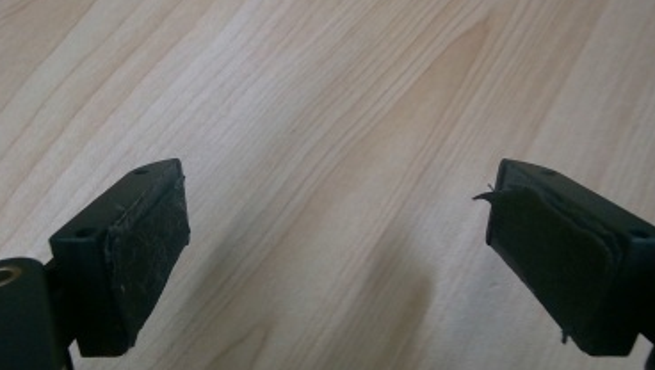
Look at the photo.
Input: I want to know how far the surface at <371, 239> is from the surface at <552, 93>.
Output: That's roughly 9.5cm.
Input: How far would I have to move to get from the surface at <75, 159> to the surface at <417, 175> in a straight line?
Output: About 11.1cm, straight-line.
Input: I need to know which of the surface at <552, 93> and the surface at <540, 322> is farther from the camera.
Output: The surface at <552, 93> is further.
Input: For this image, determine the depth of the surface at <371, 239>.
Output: I'd say 12.2cm.
